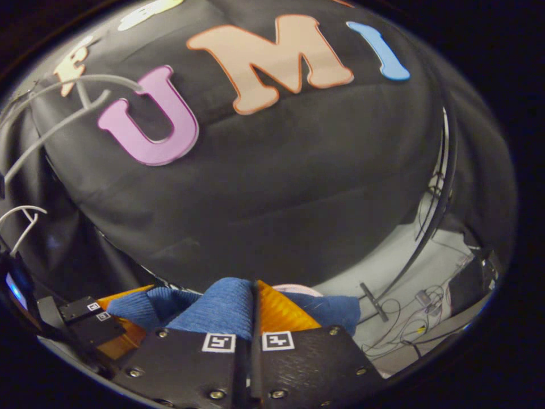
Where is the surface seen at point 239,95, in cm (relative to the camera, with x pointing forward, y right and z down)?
(36.1, -6.8, -30.0)

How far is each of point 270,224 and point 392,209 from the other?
0.55 m

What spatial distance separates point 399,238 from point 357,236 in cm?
54.2

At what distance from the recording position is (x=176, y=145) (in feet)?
1.38

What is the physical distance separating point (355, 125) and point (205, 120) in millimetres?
416

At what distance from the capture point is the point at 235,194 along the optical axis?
529 mm

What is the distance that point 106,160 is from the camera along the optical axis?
0.37 m

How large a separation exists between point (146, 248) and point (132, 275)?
19.4cm

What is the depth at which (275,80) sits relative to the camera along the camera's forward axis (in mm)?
347

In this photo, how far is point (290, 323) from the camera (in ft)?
0.24

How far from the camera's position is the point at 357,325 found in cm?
67.6

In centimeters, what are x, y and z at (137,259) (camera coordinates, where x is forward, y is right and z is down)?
(58.1, -56.2, 26.8)

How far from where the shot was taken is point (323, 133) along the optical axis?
0.46 m

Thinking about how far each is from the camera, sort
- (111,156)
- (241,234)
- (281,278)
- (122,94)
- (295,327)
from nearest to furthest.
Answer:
(295,327) < (122,94) < (111,156) < (241,234) < (281,278)

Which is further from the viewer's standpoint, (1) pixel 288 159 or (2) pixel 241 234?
(2) pixel 241 234

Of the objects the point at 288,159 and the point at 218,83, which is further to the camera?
the point at 288,159

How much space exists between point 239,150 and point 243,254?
434mm

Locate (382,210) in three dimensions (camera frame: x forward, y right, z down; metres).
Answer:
(0.666, 0.465, 0.024)

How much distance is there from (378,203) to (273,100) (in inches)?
21.97

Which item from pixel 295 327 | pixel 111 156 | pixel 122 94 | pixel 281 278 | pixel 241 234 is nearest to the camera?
pixel 295 327

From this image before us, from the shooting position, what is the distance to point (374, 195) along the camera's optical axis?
1.982ft

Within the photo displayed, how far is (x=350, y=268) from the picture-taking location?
0.96 metres
